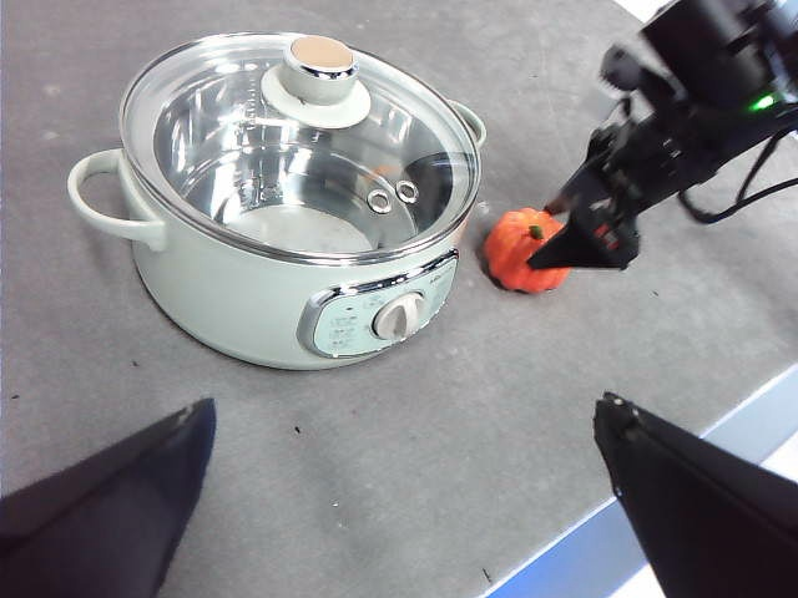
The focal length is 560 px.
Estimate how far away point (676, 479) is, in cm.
10.1
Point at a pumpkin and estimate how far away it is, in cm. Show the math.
Pixel: (521, 231)
Edge pixels: (518, 210), (532, 291)
Size in pixels = √((532 - 518)² + (291 - 210)²) = 82 px
Physical size ≈ 7.6 cm
Depth = focal length × physical size / size in pixels = 560 × 7.6 / 82 = 51.9 cm
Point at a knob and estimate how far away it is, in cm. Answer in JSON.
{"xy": [397, 320], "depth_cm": 38.1}
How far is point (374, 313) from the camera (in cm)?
36.7
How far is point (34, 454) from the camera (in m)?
0.35
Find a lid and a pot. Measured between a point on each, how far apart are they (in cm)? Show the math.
Lid: pixel (347, 165), depth ≈ 49.3 cm
Pot: pixel (301, 180), depth ≈ 50.6 cm
Gap in the image plane ≈ 4.4 cm
Depth gap = 50.6 - 49.3 = 1.3 cm
Straight-line distance = √(gap in the image plane² + depth gap²) = √(4.4² + 1.3²) = 4.6 cm
